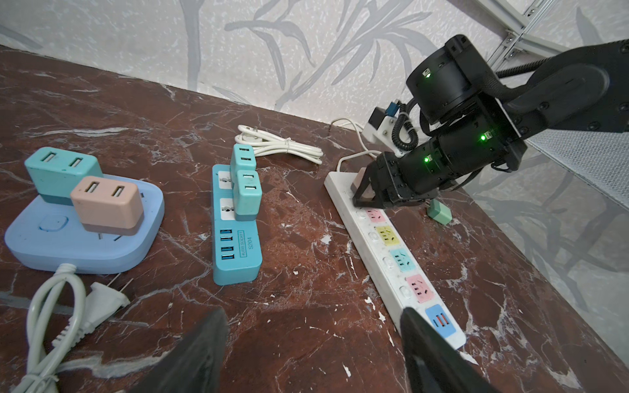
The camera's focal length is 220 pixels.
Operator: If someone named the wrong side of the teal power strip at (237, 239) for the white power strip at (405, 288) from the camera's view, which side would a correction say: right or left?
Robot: right
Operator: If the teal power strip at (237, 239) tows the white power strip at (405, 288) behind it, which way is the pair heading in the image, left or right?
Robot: left
